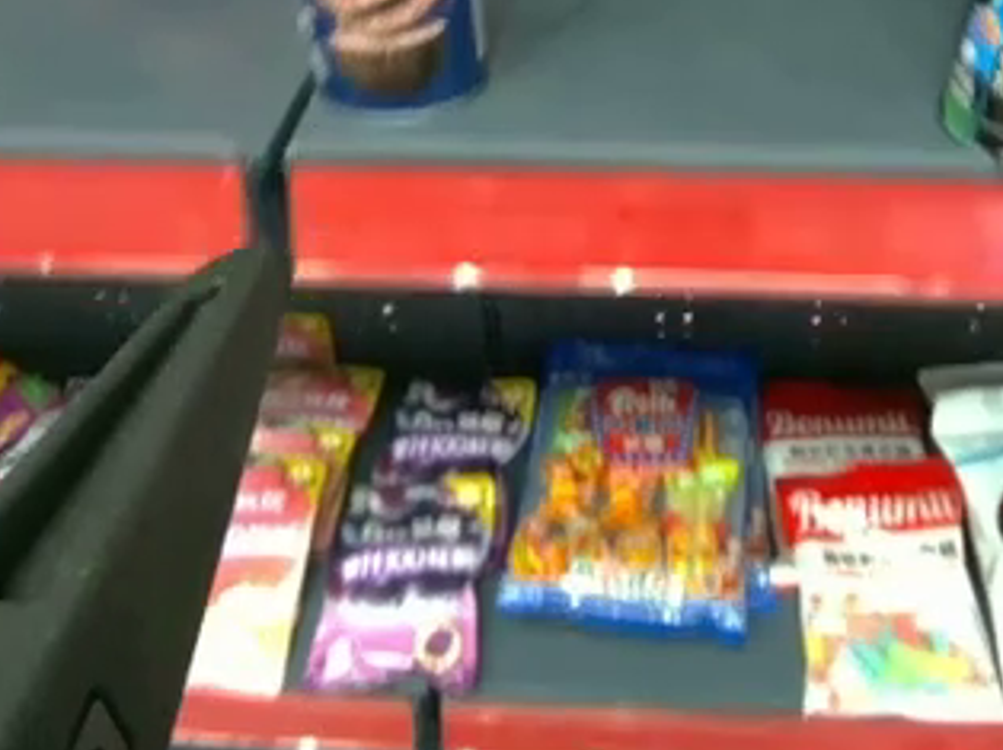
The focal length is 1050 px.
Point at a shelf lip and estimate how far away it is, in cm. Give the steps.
Location: (535, 231)
Edge pixels: (961, 298), (965, 180)
Span in pixels = √((965 - 961)² + (298 - 180)²) = 118 px
Actual span ≈ 4.0 cm
Distance = focal length · actual span / span in pixels = 1050 · 4.0 / 118 = 35.6 cm
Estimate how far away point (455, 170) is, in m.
0.366
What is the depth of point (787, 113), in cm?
38.2
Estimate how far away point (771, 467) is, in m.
0.739
